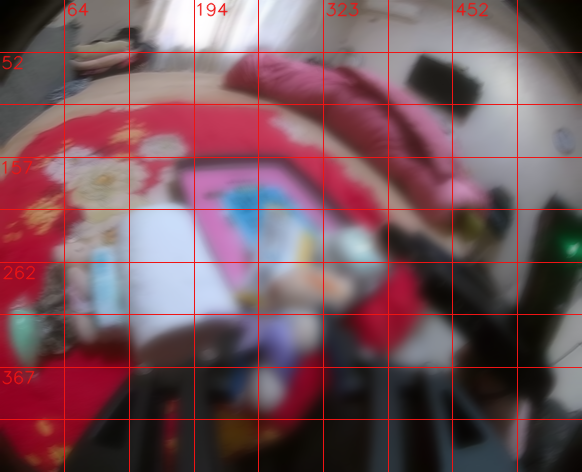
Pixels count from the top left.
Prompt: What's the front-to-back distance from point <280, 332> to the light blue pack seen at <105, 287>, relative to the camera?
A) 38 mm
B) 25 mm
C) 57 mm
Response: A) 38 mm

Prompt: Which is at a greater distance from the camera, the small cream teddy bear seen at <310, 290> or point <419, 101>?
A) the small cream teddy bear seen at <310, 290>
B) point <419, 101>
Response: B) point <419, 101>

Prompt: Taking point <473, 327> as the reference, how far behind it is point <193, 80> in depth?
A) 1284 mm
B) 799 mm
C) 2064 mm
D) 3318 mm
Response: B) 799 mm

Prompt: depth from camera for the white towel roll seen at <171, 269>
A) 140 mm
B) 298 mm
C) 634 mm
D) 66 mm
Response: A) 140 mm

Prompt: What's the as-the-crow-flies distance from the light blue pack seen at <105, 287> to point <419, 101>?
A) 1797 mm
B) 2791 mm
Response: B) 2791 mm

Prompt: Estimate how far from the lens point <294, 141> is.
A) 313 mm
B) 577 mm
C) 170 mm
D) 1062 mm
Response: B) 577 mm

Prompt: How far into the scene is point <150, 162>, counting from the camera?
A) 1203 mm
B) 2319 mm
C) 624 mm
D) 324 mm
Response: D) 324 mm

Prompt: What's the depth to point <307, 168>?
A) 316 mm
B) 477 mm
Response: B) 477 mm

